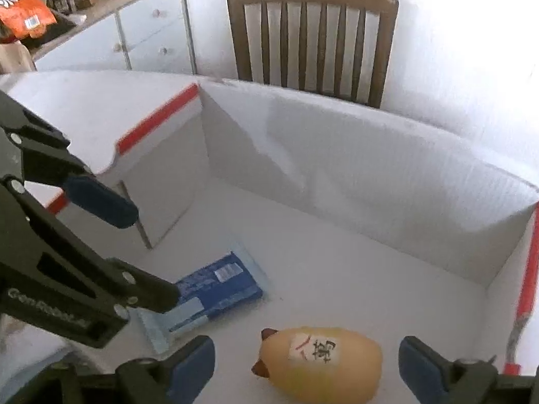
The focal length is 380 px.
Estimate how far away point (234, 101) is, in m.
0.27
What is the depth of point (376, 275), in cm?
28.6
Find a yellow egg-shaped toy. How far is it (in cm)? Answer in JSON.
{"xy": [325, 367], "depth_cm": 19.7}
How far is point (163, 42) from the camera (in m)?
0.95
